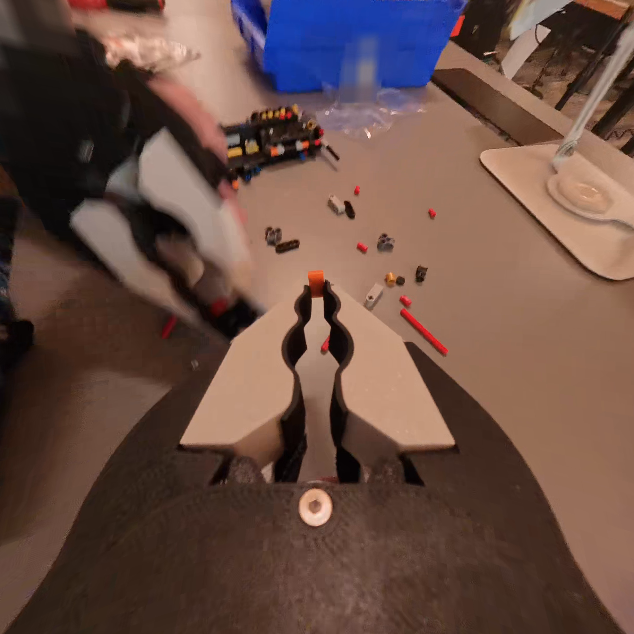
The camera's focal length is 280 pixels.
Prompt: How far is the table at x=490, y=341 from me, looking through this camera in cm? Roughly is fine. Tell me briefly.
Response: 23 cm or so.

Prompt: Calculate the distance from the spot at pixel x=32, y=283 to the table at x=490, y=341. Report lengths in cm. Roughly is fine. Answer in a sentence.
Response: It comes to 36 cm.

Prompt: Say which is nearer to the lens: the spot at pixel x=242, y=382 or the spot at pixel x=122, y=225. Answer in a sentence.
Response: It's the spot at pixel x=242, y=382.

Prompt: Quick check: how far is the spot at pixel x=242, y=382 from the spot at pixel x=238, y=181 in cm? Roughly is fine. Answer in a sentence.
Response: It comes to 28 cm.

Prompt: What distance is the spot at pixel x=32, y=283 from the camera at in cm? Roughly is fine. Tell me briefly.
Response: 21 cm.

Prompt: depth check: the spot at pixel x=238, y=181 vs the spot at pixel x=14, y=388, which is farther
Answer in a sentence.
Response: The spot at pixel x=238, y=181 is farther.

